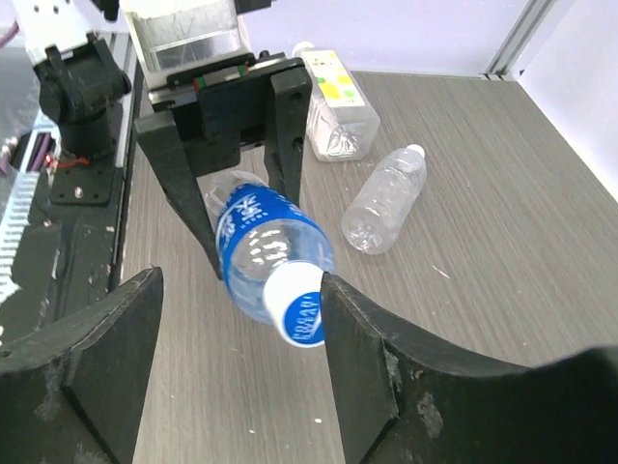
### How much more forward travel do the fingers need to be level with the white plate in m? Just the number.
white plate not found

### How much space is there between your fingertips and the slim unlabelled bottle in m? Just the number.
0.360

